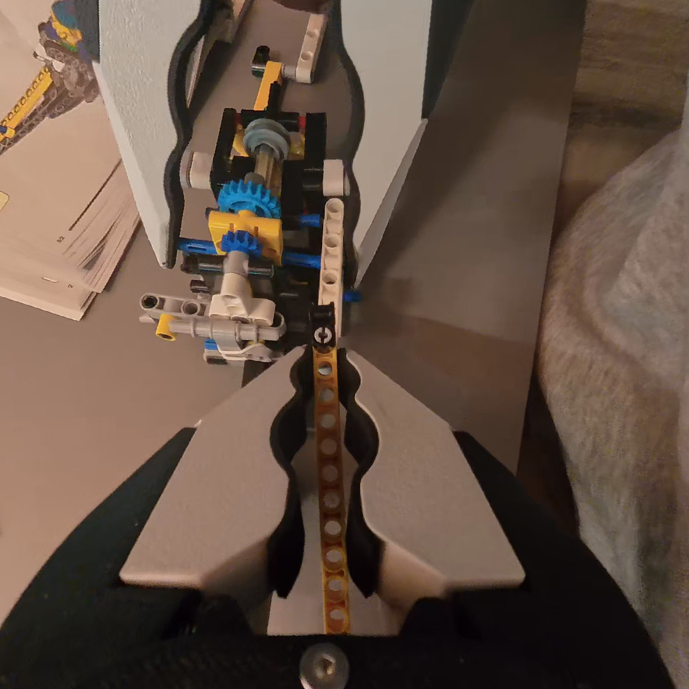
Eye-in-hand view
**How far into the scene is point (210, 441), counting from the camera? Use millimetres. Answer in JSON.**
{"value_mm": 88}

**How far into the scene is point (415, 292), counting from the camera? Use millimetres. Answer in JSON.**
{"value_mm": 199}

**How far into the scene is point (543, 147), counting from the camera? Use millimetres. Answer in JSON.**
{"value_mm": 229}

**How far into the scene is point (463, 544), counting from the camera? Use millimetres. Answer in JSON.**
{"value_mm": 67}

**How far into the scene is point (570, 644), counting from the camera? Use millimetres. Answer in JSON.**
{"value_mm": 53}

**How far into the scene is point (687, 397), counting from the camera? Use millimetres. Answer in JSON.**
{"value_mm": 109}

